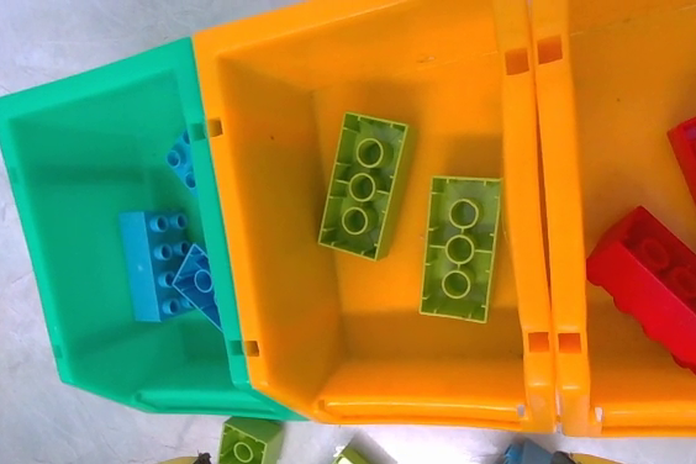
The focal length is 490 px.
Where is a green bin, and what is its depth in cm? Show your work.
Position in the image: (38, 235)
Endpoints: (85, 72), (185, 412)
Apparent size = √((185 - 85)² + (412 - 72)²) = 354 px
True size ≈ 18.2 cm
Depth = focal length · true size / apparent size = 490 · 18.2 / 354 = 25.2 cm
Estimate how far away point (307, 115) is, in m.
0.241
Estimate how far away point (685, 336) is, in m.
0.182
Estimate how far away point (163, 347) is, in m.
0.305
